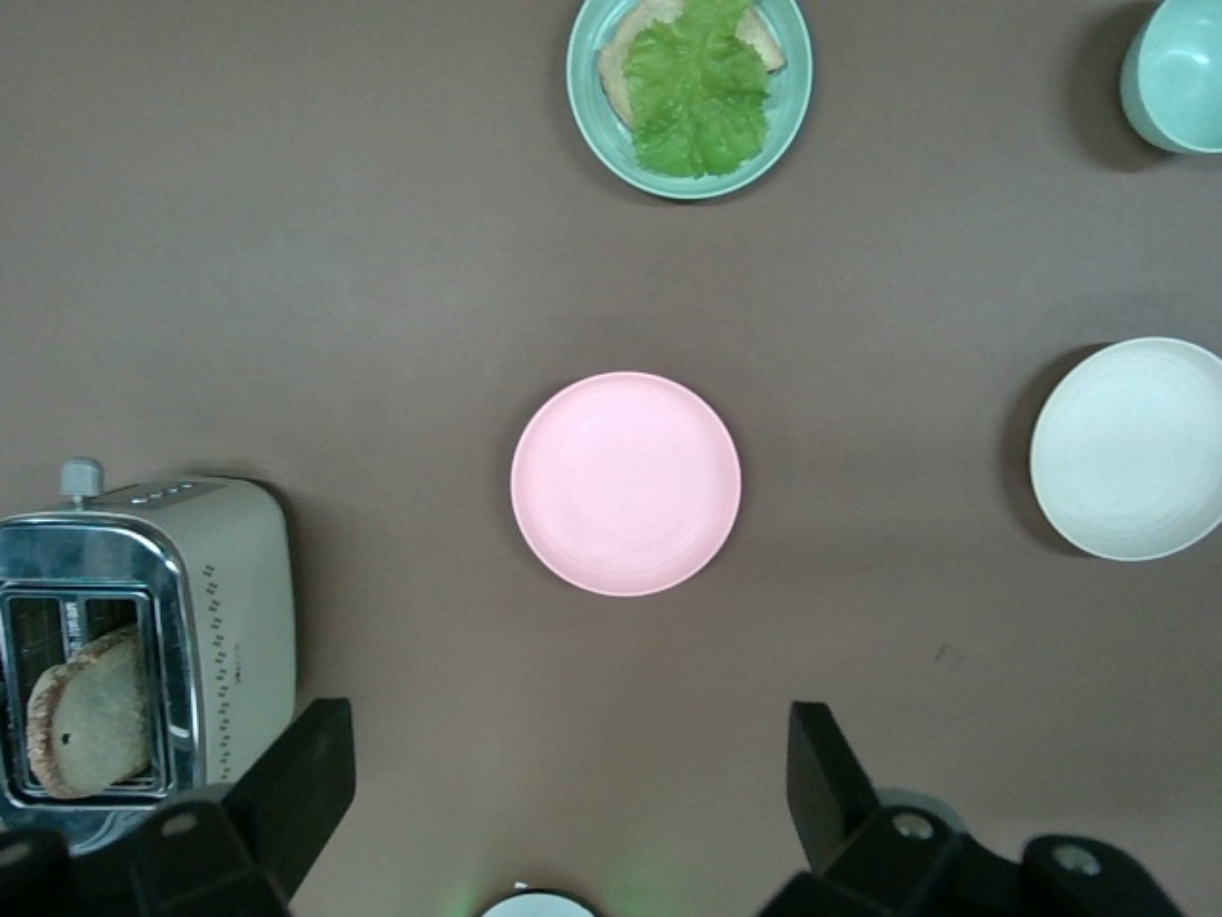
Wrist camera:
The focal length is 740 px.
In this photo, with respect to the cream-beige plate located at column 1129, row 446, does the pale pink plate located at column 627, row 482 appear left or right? left
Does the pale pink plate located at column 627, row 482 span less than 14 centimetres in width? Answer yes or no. no
